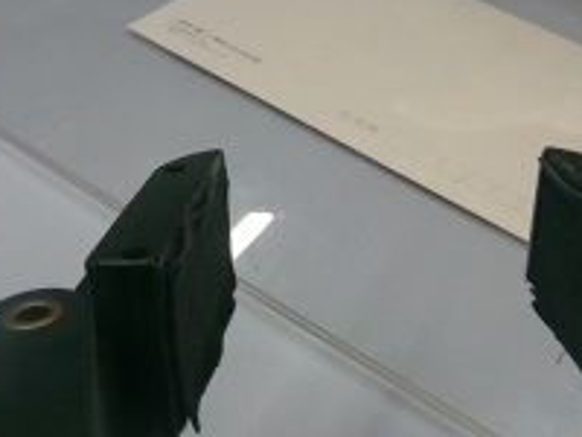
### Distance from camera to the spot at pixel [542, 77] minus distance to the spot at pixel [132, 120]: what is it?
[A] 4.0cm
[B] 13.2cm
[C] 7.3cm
[A]

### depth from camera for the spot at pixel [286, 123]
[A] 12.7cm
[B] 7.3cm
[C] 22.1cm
[C]

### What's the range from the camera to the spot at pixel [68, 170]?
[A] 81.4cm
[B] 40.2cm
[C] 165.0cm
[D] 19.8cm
[D]

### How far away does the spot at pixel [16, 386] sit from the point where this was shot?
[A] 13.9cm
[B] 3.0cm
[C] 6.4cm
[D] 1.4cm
[C]

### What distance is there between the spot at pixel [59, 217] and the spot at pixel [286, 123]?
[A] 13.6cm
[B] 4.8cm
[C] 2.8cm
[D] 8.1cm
[D]

